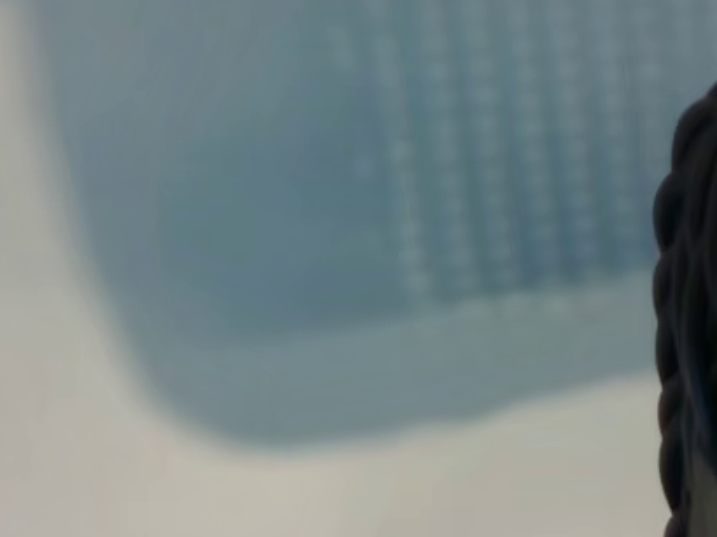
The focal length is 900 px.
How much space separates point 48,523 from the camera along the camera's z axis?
249mm

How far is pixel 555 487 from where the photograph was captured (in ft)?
0.993

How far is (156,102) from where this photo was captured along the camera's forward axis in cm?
22.6

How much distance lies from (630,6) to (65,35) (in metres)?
0.158

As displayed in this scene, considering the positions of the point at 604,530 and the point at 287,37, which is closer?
the point at 287,37

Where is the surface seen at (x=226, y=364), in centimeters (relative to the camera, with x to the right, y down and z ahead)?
(-3.6, 2.6, 25.2)

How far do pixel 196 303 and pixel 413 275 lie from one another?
0.204 feet

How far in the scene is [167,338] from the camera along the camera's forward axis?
244mm

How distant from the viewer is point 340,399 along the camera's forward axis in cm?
26.7

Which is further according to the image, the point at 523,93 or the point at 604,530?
the point at 604,530

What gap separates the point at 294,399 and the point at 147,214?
0.225 ft

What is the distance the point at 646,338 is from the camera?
0.295 m

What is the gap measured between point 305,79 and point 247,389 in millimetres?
87

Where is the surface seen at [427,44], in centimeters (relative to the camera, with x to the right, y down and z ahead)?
(1.9, -6.1, 24.4)

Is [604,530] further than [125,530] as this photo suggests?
Yes

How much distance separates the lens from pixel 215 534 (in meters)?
0.266

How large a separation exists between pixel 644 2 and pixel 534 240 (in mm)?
79

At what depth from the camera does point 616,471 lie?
30.9cm

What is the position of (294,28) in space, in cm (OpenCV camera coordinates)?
(-1.7, -6.2, 23.1)

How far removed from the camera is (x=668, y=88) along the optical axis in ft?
0.896

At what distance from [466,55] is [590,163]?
0.179ft
